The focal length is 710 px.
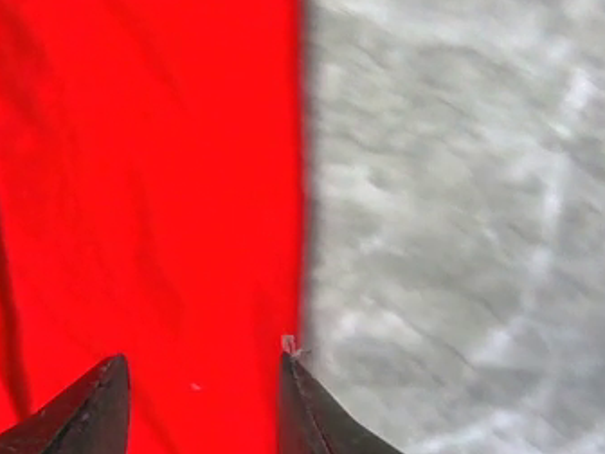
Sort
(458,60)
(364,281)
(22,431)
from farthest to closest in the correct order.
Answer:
(364,281) > (458,60) > (22,431)

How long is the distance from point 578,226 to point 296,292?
0.081m

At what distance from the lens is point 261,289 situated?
22.1cm

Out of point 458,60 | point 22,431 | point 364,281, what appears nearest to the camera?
point 22,431

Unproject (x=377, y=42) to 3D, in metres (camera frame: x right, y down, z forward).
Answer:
(0.020, -0.049, 0.199)

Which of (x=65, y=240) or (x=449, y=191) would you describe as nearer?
(x=449, y=191)

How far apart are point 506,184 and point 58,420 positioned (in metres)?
0.140

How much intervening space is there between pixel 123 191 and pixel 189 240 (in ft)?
0.087

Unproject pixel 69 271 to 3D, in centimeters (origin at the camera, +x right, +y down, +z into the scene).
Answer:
(-7.9, 1.5, 23.4)

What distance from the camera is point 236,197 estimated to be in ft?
0.705

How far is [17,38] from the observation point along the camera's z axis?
0.702 feet

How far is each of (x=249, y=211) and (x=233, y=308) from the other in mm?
33

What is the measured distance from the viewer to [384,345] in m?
0.219

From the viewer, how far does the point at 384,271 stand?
0.700 ft

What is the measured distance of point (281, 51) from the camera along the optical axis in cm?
20.1

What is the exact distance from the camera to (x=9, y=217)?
233 mm

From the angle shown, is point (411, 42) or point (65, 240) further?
point (65, 240)

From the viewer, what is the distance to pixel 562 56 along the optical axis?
7.44 inches

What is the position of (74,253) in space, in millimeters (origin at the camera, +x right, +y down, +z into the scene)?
(-77, 9, 232)

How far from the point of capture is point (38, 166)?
22.6 centimetres

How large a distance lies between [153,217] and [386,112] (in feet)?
0.255
